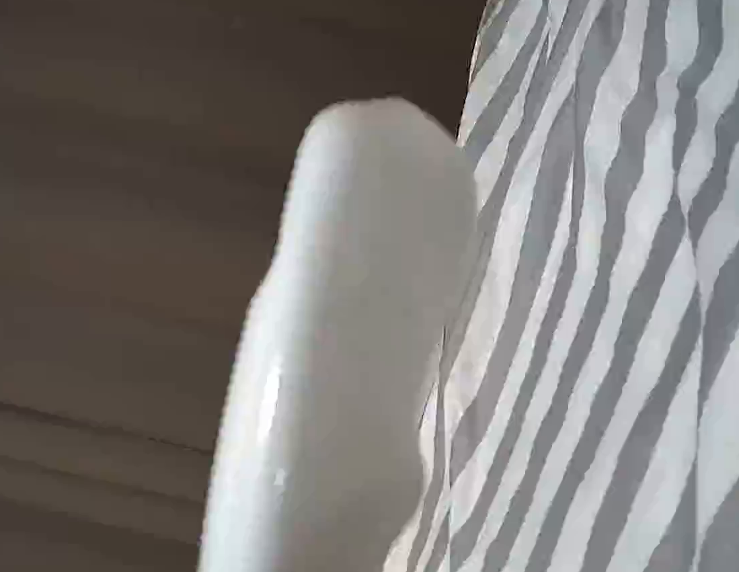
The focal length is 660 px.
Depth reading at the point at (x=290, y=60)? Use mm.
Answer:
970 mm.
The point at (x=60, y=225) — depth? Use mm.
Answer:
959 mm.
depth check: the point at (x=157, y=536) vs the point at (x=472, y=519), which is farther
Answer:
The point at (x=157, y=536).
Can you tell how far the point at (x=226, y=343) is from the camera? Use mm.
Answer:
1010 mm.
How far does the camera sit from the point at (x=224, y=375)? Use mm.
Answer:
1013 mm.
